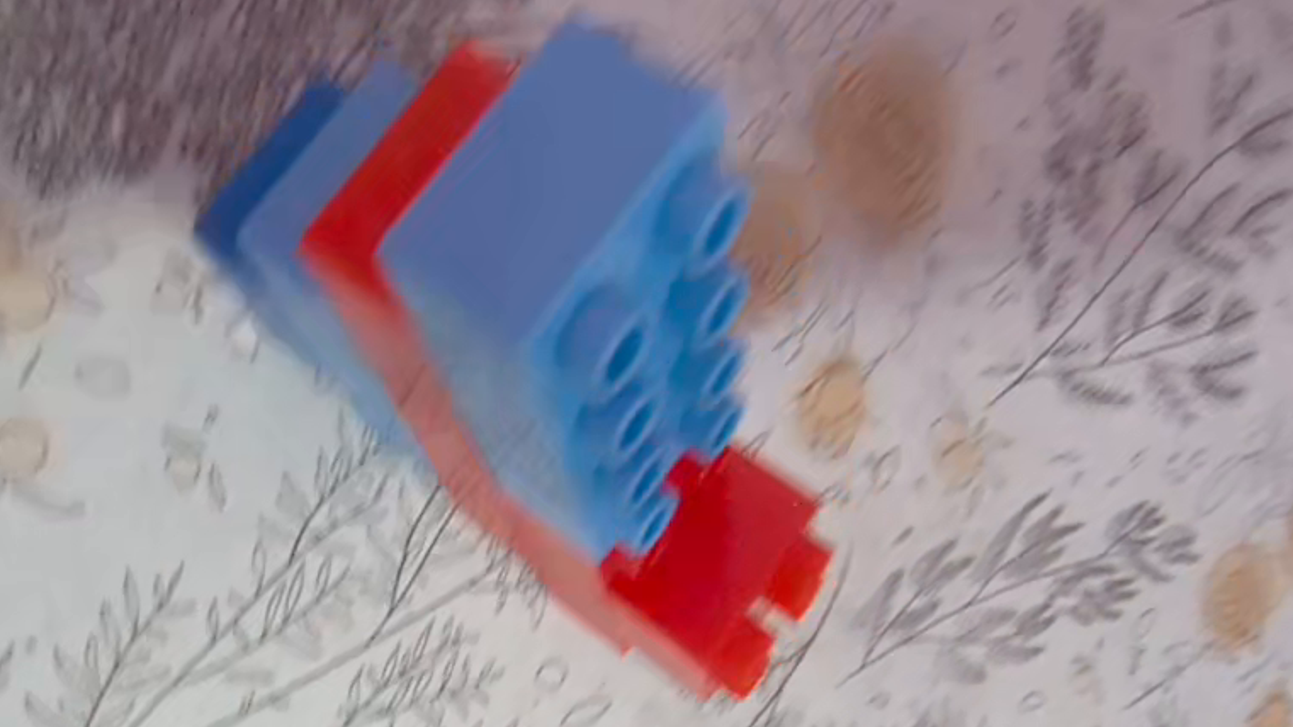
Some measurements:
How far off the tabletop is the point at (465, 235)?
3.5 inches
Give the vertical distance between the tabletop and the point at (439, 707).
0.0 inches
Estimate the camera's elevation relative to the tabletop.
8.0 inches
